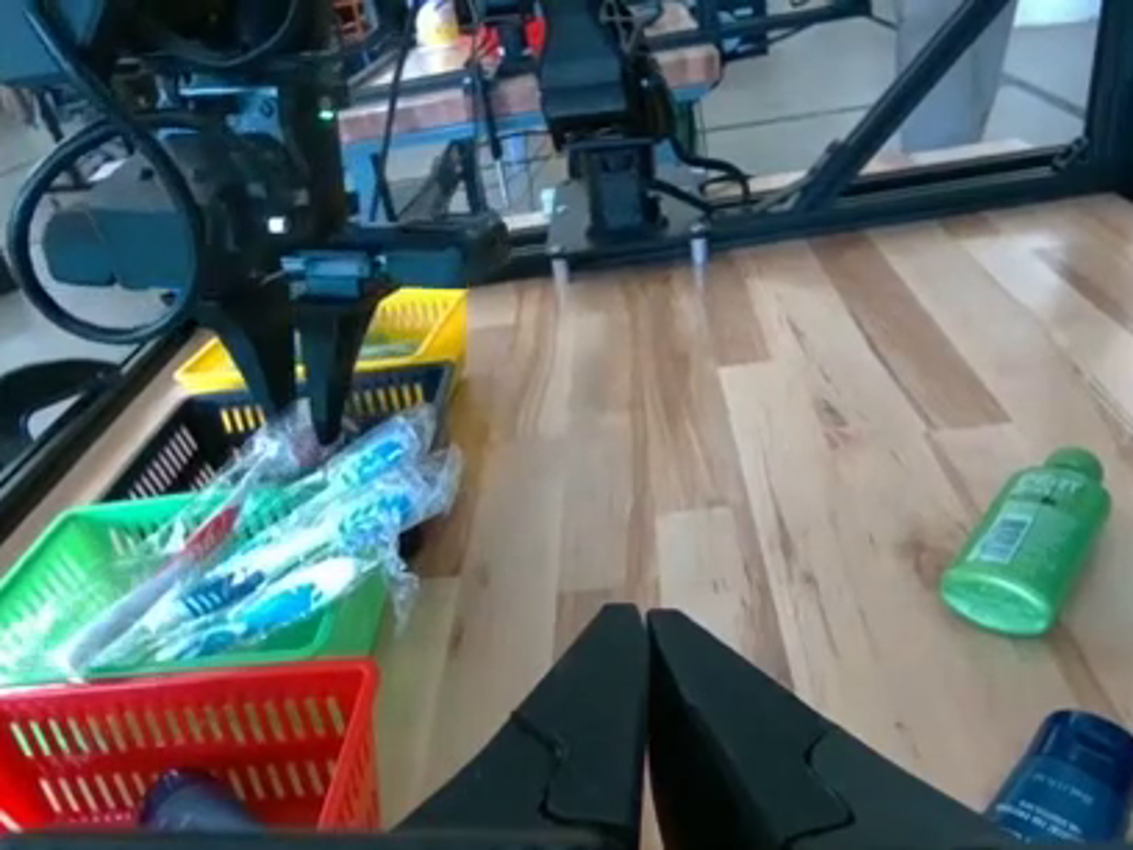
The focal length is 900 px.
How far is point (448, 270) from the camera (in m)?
0.332
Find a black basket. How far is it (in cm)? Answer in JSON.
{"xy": [212, 420], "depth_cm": 48.9}
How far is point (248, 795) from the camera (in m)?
0.298
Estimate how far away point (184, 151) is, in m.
0.315
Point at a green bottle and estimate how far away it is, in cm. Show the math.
Pixel: (1009, 579)
Endpoints: (990, 510), (1077, 568)
Size in pixels = sqrt((1077 - 990)^2 + (568 - 510)^2) = 105 px
Physical size ≈ 3.6 cm
Depth = focal length * physical size / size in pixels = 900 * 3.6 / 105 = 30.9 cm
